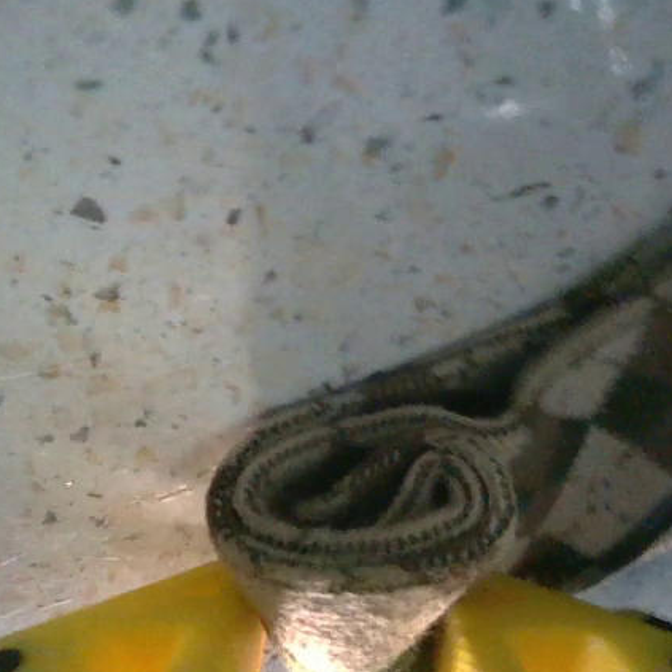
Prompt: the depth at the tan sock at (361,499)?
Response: ~7.9 cm

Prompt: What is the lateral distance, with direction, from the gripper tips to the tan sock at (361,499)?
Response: 0.2 cm to the right

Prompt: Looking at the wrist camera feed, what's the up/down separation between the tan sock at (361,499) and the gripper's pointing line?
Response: 2.1 cm up

